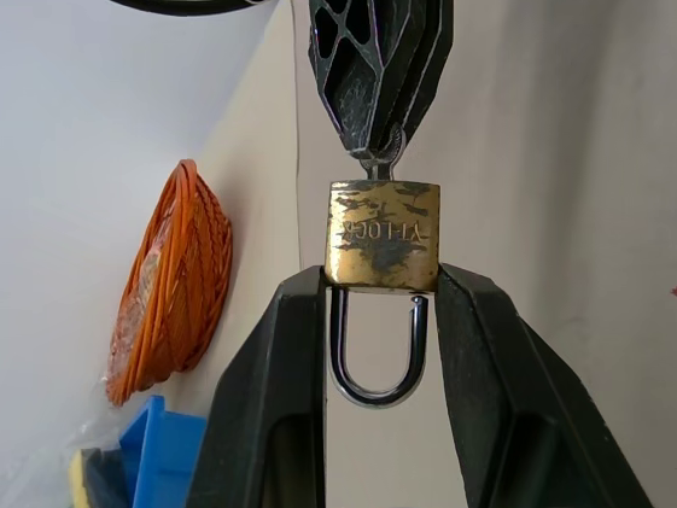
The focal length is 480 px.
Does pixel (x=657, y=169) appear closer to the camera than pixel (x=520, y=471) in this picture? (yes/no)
no

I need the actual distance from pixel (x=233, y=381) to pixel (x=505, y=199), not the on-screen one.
about 159 millimetres

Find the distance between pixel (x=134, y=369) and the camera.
about 433 millimetres

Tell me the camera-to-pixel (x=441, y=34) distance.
about 92 millimetres

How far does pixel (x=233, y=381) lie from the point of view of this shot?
about 66 millimetres

